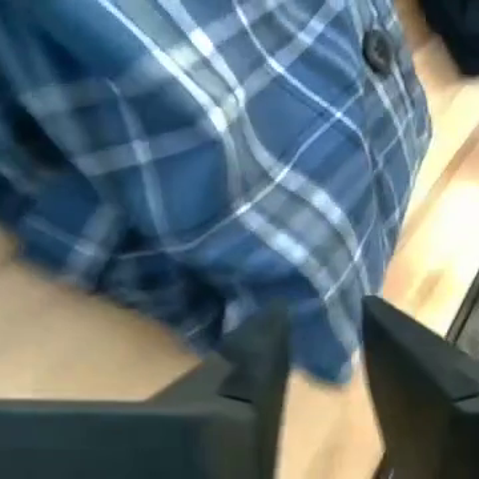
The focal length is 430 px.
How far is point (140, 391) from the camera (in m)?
0.165
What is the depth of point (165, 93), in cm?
11.1
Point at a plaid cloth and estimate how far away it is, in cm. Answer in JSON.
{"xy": [176, 135], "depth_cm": 11.6}
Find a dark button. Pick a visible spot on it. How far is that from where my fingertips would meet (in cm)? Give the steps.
Where the fingertips would meet: at (330, 318), depth ≈ 11.0 cm
Dark button: at (377, 51), depth ≈ 17.8 cm
Ahead = object depth − fingertip depth = 17.8 − 11.0 = 6.8 cm
Right of the fingertips ≈ 2.6 cm
Down from the fingertips ≈ -9.9 cm
Distance = √(ahead² + right² + down²) = √(6.8² + 2.6² + (-9.9)²) = 12.3 cm
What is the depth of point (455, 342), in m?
0.327
